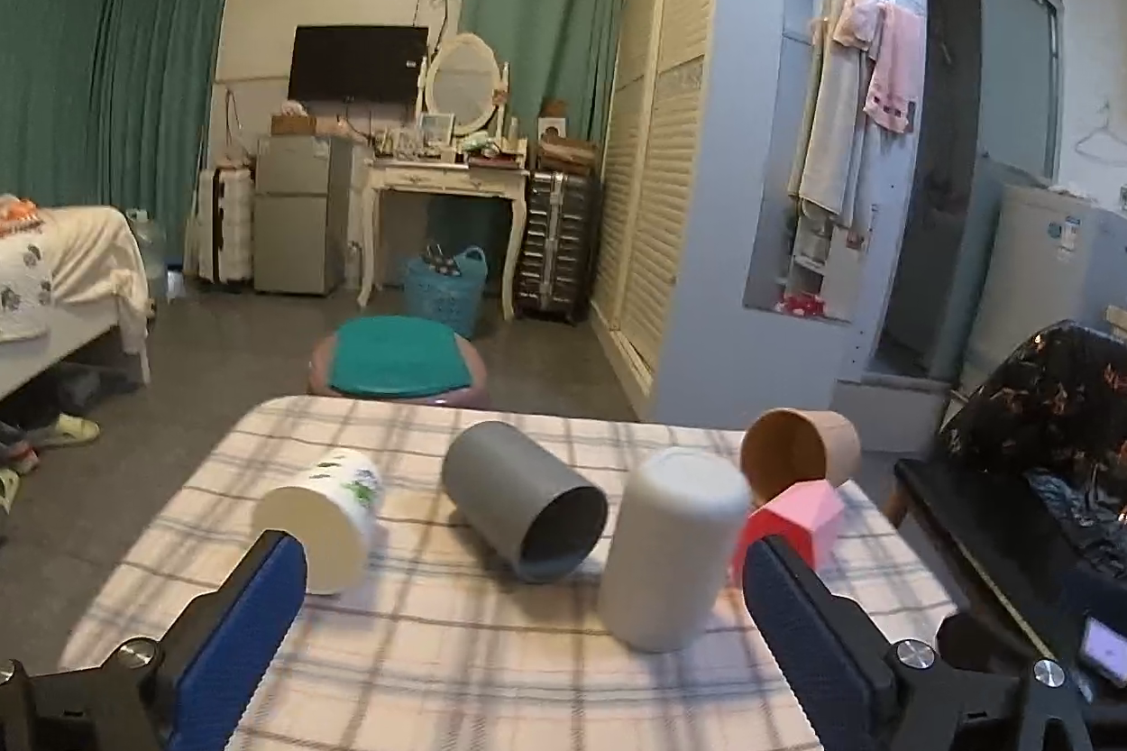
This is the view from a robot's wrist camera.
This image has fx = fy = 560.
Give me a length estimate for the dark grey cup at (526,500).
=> around 12 cm
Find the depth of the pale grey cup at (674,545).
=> Maybe 26 cm.
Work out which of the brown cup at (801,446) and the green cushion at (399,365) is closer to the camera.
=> I'd say the brown cup.
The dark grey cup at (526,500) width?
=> 7 cm
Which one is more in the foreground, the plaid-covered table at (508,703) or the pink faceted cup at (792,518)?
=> Closer: the plaid-covered table
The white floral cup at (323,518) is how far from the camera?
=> It's about 28 cm away.
